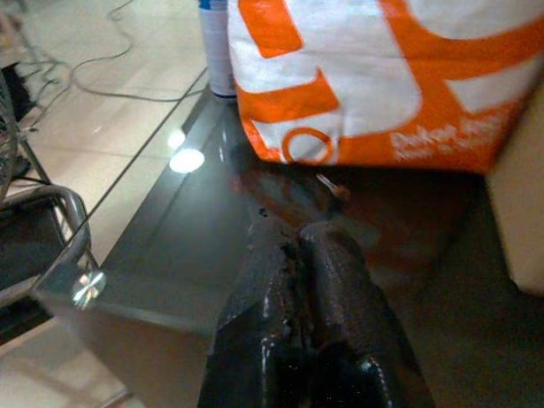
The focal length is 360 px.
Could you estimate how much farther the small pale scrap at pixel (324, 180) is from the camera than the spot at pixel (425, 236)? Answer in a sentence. With the spot at pixel (425, 236) set to zero depth, the small pale scrap at pixel (324, 180) sits at 6.0 cm.
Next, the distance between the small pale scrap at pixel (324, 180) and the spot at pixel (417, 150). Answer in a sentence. Measured point to point, the small pale scrap at pixel (324, 180) and the spot at pixel (417, 150) are 9.9 cm apart.
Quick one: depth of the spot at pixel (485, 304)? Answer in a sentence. The spot at pixel (485, 304) is at a depth of 28.1 cm.
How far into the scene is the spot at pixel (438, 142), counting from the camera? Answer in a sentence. Relative to the camera, the spot at pixel (438, 142) sits at a depth of 33.6 cm.
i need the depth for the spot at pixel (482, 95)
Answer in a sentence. The spot at pixel (482, 95) has a depth from the camera of 30.1 cm.
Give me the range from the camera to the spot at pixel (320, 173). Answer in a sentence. Along the camera's viewing axis, the spot at pixel (320, 173) is 40.0 cm out.
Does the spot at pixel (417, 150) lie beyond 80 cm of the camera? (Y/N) N
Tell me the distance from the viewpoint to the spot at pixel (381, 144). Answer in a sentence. The distance between the lens and the spot at pixel (381, 144) is 34.9 cm.
